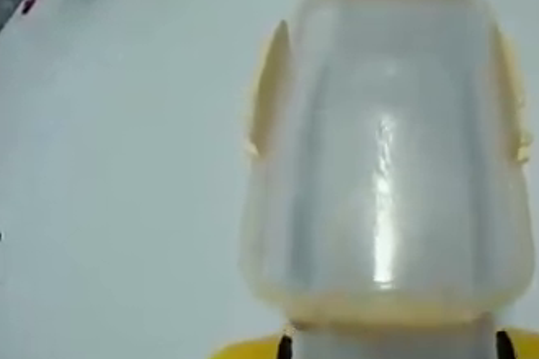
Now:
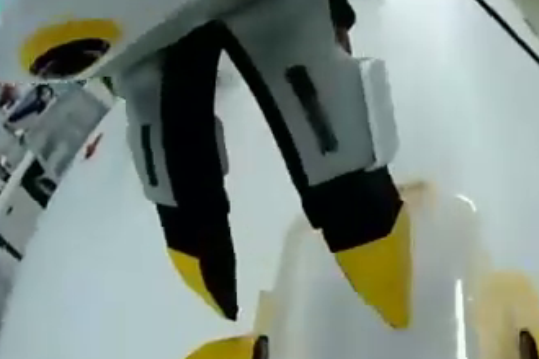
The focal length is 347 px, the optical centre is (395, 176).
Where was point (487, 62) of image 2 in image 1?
out of view
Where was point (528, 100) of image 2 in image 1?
out of view
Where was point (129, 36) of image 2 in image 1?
out of view
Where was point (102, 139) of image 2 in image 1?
out of view
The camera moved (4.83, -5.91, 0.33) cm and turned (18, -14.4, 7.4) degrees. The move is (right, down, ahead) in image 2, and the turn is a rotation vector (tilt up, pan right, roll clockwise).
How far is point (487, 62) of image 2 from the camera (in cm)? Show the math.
In image 1: out of view, so can't triangulate
Depth ≈ 37.6 cm
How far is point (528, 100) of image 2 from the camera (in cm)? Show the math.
In image 1: out of view, so can't triangulate
Depth ≈ 31.8 cm
